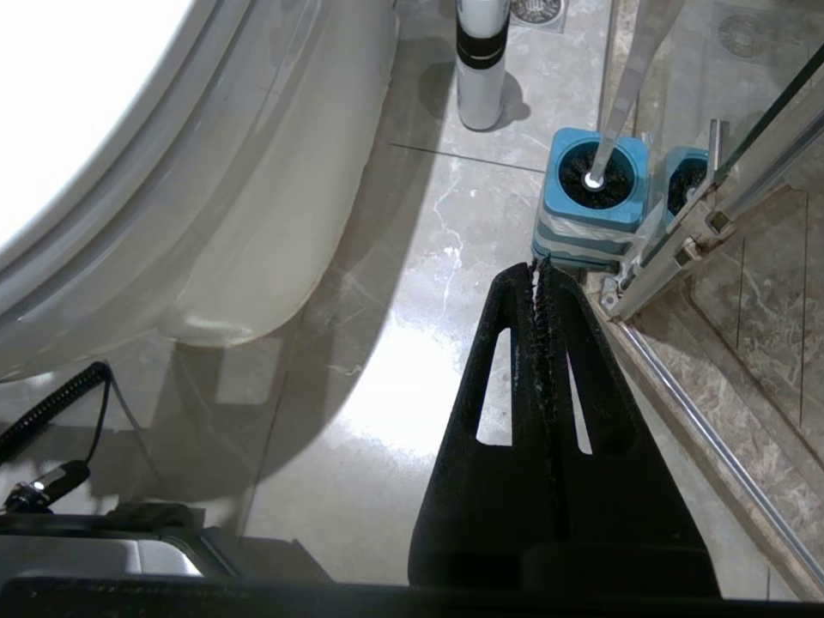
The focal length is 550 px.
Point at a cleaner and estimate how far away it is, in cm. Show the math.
Position in the image: (488, 57)
Edge pixels: (457, 64), (505, 65)
Span in pixels = sqrt((505 - 457)^2 + (65 - 64)^2) = 48 px
Actual span: about 5.3 cm
Depth = focal length * actual span / span in pixels = 550 * 5.3 / 48 = 60.7 cm
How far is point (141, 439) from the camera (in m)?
0.613
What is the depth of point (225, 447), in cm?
61.2
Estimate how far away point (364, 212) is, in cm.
68.2
